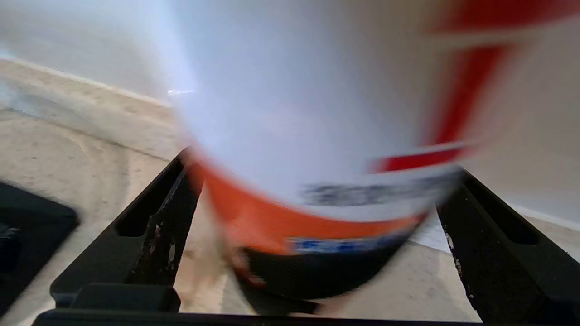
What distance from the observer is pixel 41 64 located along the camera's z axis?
0.597ft

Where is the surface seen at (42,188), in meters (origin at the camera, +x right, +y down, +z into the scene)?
(-0.155, 0.014, 0.181)

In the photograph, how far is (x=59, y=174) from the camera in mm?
187

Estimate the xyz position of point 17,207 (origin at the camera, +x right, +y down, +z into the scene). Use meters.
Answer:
(-0.160, 0.024, 0.169)

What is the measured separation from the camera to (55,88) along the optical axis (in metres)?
0.181

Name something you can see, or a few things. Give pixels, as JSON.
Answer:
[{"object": "soap bottle", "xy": [316, 136]}]

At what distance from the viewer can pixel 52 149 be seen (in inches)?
7.82

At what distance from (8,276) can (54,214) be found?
0.036 m

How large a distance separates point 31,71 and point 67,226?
0.103m

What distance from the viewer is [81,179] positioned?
18.6 cm

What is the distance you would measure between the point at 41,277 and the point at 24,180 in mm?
71

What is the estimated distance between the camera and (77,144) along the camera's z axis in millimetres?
201

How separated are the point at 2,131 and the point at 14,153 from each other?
26 millimetres

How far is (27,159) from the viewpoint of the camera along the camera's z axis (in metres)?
0.193

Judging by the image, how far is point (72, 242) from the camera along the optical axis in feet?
0.531
